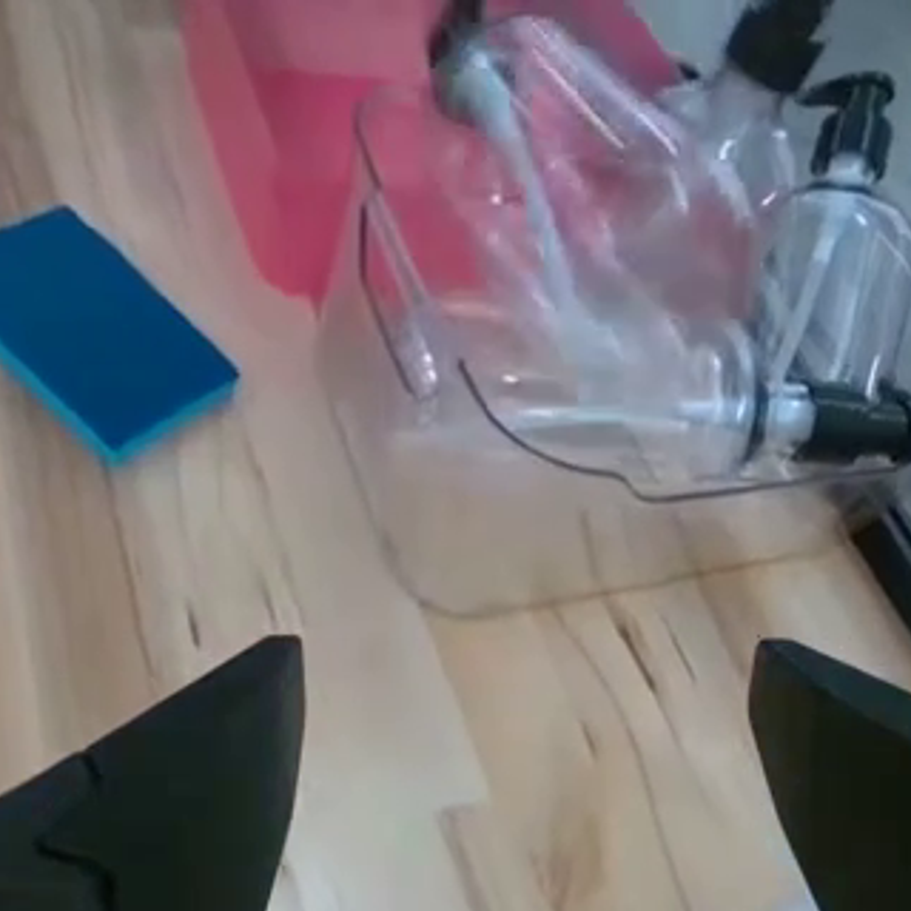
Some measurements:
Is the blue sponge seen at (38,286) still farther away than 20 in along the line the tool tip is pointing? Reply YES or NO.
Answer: NO
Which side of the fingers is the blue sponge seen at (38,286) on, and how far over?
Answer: left by 6.4 in
